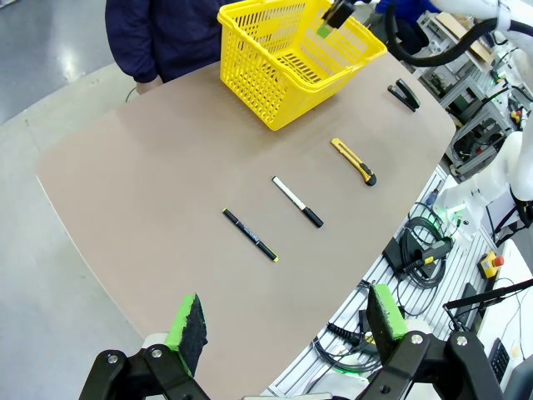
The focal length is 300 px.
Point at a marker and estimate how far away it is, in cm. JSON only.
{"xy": [304, 208], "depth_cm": 59.7}
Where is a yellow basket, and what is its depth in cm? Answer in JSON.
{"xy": [278, 66], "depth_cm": 47.5}
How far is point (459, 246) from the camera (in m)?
0.93
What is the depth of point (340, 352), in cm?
64.6
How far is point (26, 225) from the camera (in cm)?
114.8
